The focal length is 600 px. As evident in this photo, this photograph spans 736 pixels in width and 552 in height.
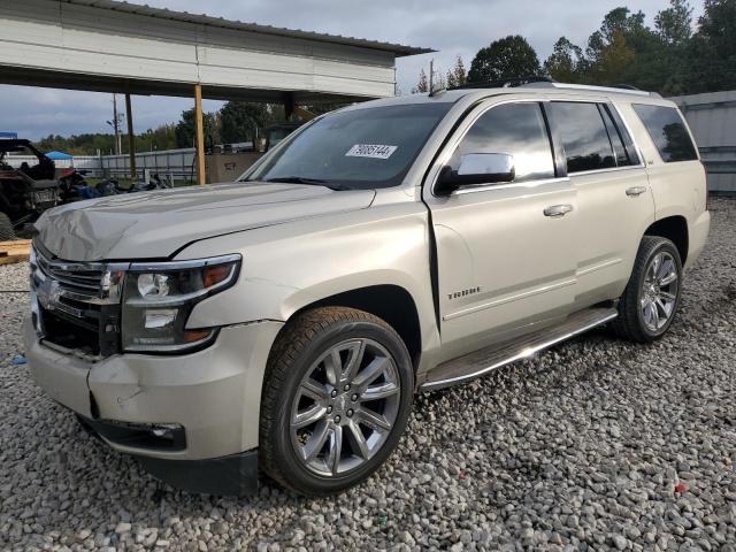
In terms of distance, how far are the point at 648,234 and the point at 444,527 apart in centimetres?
319

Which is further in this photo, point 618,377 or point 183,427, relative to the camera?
point 618,377

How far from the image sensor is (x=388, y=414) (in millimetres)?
2838

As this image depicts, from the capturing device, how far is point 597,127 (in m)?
4.18

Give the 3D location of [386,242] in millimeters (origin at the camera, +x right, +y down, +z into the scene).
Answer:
(87, -155, 2736)

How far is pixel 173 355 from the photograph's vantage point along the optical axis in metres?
2.23

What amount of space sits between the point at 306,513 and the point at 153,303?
3.73 ft

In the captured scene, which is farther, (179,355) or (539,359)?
(539,359)

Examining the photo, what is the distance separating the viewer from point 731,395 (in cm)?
372

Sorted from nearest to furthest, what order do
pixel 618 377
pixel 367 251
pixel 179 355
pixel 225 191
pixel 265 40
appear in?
1. pixel 179 355
2. pixel 367 251
3. pixel 225 191
4. pixel 618 377
5. pixel 265 40

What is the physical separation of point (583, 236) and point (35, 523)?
3.31m

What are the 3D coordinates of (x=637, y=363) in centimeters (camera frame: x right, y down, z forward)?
(192, 63, 427)

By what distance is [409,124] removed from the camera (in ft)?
11.1

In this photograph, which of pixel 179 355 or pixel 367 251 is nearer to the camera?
pixel 179 355

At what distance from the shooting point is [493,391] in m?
3.79

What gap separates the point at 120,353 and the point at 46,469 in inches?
45.8

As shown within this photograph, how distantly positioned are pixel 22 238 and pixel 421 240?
9.31 m

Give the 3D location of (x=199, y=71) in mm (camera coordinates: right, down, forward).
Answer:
(-3536, -4284, 12578)

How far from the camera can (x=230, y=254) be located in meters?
2.27

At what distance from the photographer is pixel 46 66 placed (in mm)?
10492

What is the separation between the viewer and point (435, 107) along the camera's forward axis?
3.43 m

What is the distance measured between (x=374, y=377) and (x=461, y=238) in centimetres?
84

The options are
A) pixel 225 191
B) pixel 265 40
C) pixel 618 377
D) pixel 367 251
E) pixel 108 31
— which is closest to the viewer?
pixel 367 251
